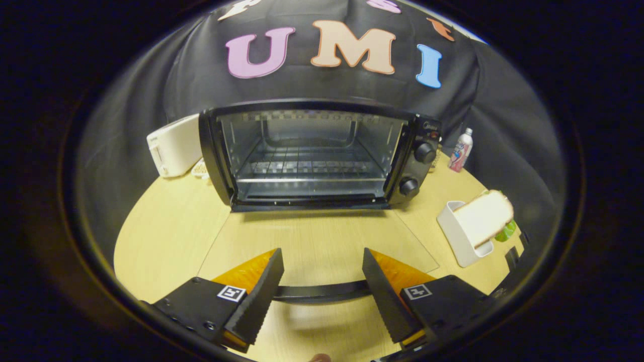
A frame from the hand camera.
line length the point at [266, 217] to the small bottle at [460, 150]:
66.3 cm.
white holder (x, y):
[456, 234]
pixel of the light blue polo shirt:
No light blue polo shirt in this image.
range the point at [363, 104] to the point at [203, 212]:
32.6 cm.
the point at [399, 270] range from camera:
9.6 cm.
